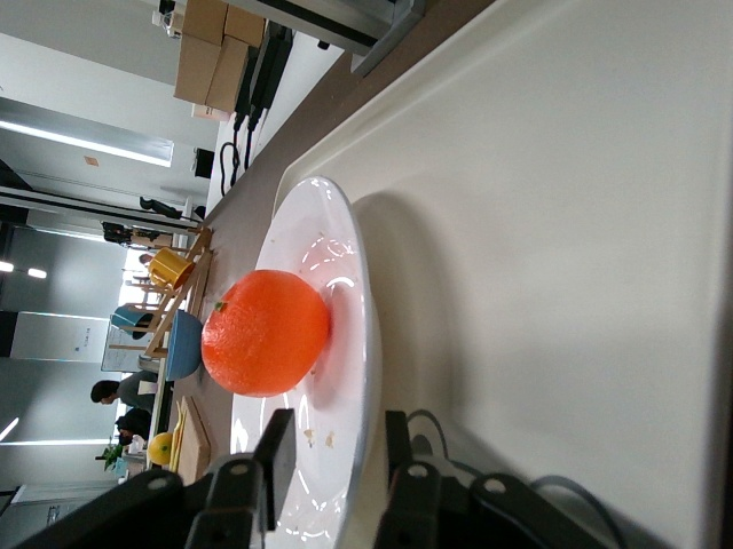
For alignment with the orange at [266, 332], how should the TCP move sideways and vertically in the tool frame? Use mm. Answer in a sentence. For the TCP to aim directly at the orange at [266, 332], the required in-plane correction is 41 mm to the left and 24 mm up.
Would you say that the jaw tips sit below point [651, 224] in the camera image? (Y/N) Y.
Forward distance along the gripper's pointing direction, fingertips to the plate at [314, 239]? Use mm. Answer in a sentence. The gripper's remaining advance to be level with the plate at [314, 239] is 111 mm.
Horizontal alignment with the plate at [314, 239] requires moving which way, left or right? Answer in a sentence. Aligning the TCP with the plate at [314, 239] requires a shift to the left.
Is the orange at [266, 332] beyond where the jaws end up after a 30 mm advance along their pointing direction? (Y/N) Y
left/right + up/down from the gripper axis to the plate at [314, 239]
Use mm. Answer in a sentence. To line the gripper up with the plate at [314, 239] in its own frame, it should move 21 mm to the left and 69 mm up.
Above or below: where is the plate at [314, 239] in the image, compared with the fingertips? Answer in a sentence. The plate at [314, 239] appears above the fingertips in the image.
